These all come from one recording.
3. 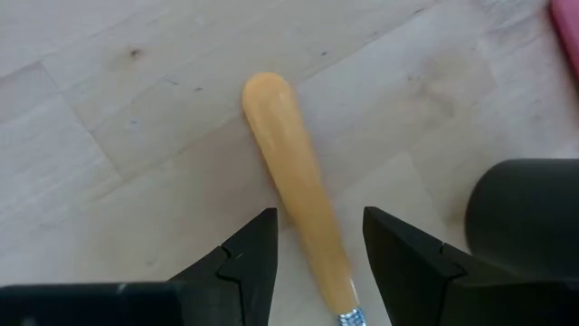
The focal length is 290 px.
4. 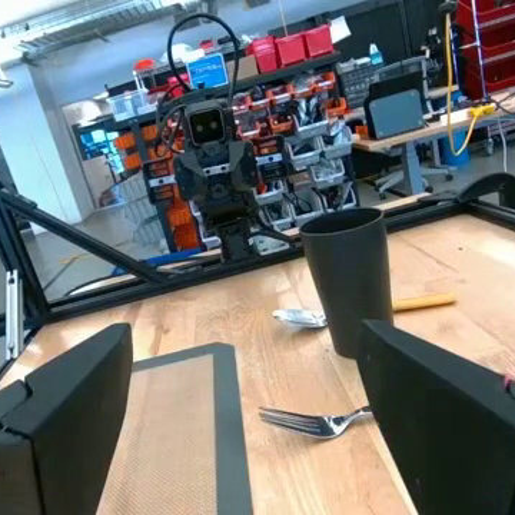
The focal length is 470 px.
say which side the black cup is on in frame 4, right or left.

right

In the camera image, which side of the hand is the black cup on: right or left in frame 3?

right

